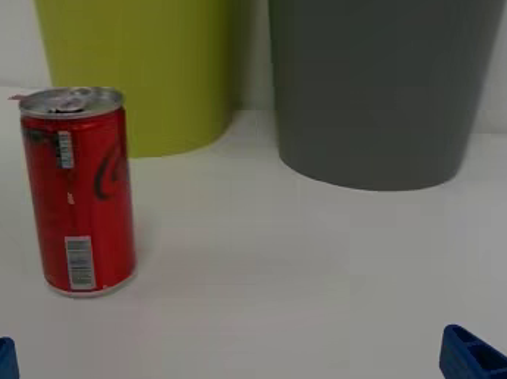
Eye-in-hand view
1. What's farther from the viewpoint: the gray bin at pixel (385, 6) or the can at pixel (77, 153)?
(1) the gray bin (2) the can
(1)
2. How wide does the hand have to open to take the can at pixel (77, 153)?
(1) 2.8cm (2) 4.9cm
(2)
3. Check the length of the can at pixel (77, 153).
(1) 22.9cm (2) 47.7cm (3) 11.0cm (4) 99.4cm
(3)
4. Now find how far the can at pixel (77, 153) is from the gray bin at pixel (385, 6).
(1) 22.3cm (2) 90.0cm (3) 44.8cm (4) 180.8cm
(1)
